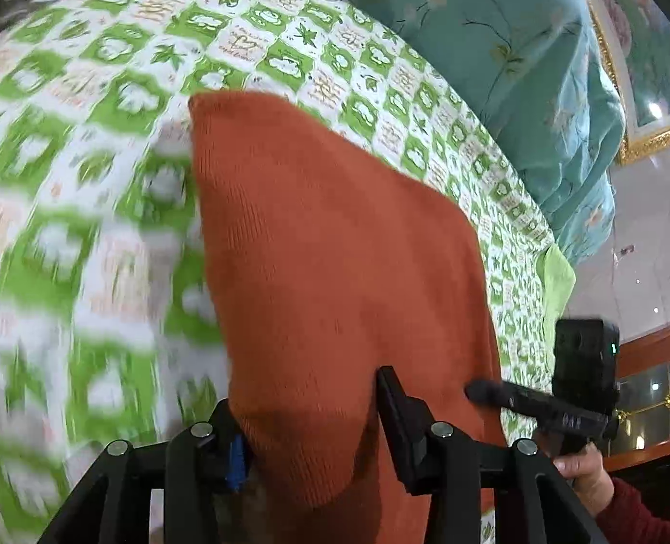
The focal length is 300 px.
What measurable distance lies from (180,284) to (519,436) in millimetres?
461

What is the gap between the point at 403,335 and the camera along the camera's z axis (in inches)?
5.71

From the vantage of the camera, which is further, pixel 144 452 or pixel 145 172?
pixel 145 172

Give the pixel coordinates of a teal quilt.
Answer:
[520, 69]

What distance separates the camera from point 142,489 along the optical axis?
54 millimetres

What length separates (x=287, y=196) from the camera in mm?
112

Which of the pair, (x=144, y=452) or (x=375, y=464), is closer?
(x=144, y=452)

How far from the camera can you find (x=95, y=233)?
0.304 ft

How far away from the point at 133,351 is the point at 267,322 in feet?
0.19

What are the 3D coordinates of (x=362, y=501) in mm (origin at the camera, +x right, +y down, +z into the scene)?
(12, 87, 88)

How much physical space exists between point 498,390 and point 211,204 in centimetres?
22.9

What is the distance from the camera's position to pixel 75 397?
7.1 centimetres

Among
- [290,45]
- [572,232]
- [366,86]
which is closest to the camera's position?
[290,45]

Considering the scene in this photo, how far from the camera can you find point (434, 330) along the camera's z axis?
0.17 m

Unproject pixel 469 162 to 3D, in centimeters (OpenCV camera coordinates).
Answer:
(20.2, -16.7, 39.5)

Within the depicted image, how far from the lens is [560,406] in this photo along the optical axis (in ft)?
0.51

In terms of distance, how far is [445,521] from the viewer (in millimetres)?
43

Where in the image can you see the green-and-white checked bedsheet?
[63, 213]

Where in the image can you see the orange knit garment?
(337, 261)

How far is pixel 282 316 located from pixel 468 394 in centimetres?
17.2
